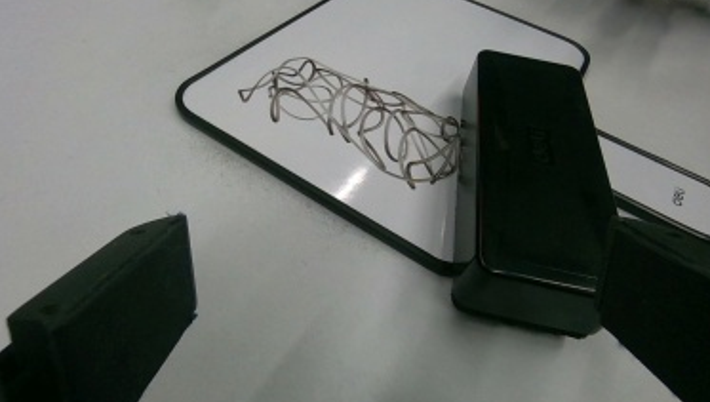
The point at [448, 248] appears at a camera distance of 15.8 centimetres.
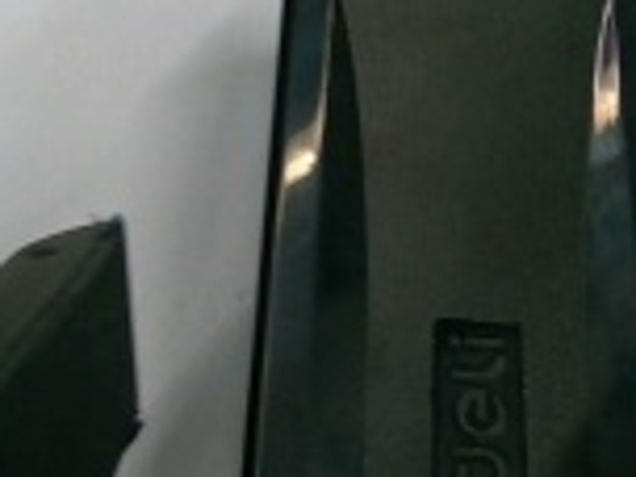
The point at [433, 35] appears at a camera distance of 11.4 centimetres.
